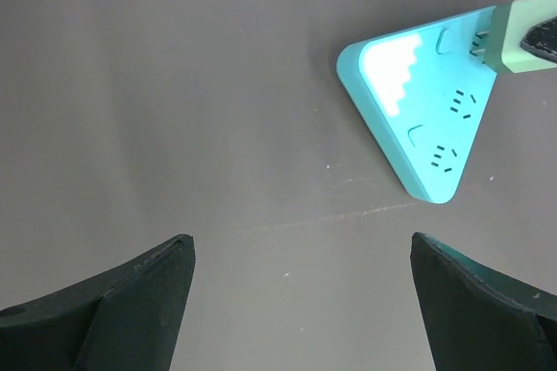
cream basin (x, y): No cream basin visible.
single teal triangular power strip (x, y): column 409, row 118
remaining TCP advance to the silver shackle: Not in the image.
